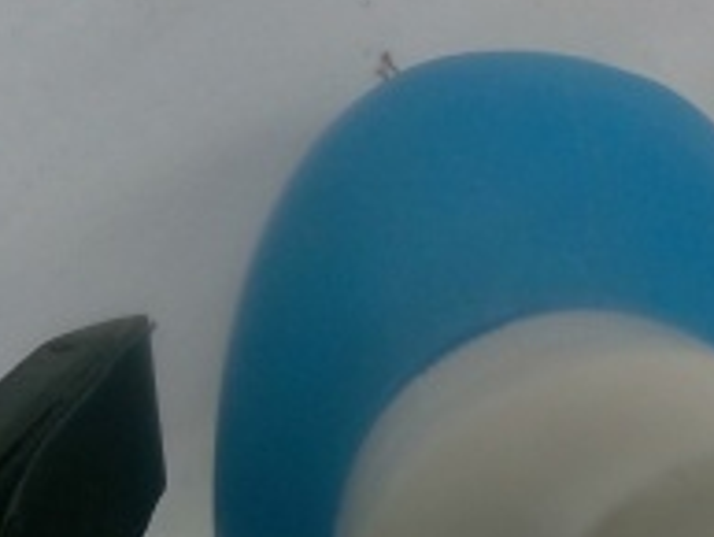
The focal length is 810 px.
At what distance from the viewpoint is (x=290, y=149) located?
22.2cm

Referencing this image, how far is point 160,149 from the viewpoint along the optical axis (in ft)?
0.725

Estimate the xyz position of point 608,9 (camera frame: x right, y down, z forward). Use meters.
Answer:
(0.069, -0.071, 0.220)

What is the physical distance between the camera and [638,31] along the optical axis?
22.1 cm

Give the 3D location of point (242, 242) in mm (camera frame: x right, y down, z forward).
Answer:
(-31, -7, 225)

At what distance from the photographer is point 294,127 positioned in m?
0.221

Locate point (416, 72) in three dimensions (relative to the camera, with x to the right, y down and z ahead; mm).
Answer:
(16, -51, 213)

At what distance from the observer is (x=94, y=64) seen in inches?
8.57

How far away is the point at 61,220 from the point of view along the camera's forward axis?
0.223 metres

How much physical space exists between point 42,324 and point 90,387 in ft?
0.496

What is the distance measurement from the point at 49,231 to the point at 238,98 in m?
0.063

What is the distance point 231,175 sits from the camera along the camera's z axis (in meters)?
0.223

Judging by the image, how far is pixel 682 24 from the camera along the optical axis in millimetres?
221

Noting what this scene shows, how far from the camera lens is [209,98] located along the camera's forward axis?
0.220 m

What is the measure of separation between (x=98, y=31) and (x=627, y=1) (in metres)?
0.142
